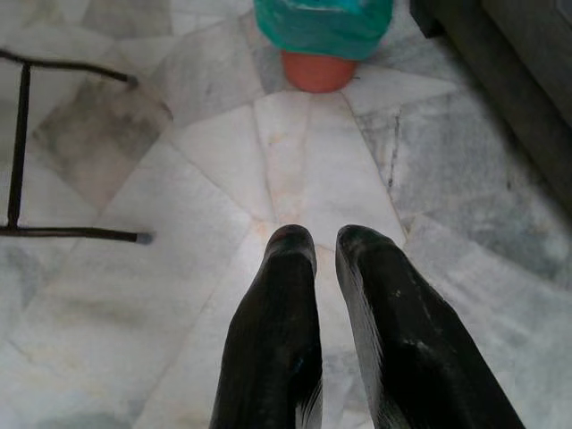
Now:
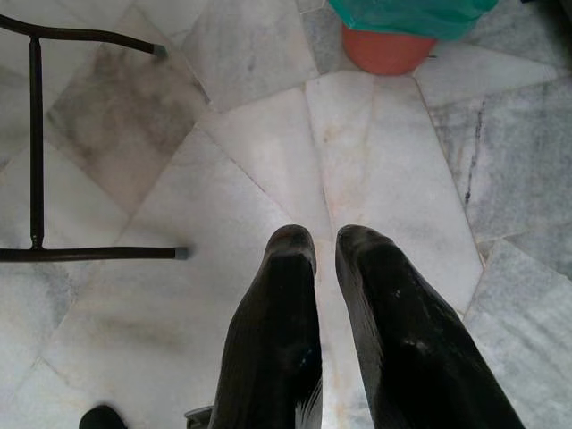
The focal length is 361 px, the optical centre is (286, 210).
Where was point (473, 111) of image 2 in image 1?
[391, 116]
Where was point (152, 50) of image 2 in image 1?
[126, 79]
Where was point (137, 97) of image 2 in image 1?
[111, 117]
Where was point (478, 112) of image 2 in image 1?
[396, 117]
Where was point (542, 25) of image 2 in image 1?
[442, 54]
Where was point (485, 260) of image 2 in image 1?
[408, 232]
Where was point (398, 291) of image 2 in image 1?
on the gripper
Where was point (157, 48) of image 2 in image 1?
[130, 78]
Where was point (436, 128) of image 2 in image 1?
[362, 130]
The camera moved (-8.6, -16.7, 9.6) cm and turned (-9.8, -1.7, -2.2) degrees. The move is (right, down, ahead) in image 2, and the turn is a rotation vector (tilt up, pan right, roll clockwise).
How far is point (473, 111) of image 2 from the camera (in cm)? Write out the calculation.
Match in image 1: (391, 116)
Lens distortion: small
Without the rotation = (391, 116) rotated by (9.8, 1.7, 2.2) degrees = (415, 50)
Parallax in y = 50 - 111 = -61 px
Pixels from centre = 50 - 210 = -160 px
Depth = (focal length * move down - pixels from centre * move ahead) / parallax = (361 * (-16.7) - (-160) * 9.6) / (-61) = (-6028.7 - (-1536)) / (-61) = -4492.7 / (-61) = 73.7 cm
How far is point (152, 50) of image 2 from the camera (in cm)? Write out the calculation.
Match in image 1: (126, 79)
Lens distortion: small
Without the rotation = (126, 79) rotated by (9.8, 1.7, 2.2) degrees = (133, 0)
Parallax in y = 0 - 50 = -50 px
Pixels from centre = 0 - 210 = -210 px
Depth = (focal length * move down - pixels from centre * move ahead) / parallax = (361 * (-16.7) - (-210) * 9.6) / (-50) = (-6028.7 - (-2016)) / (-50) = -4012.7 / (-50) = 80.3 cm
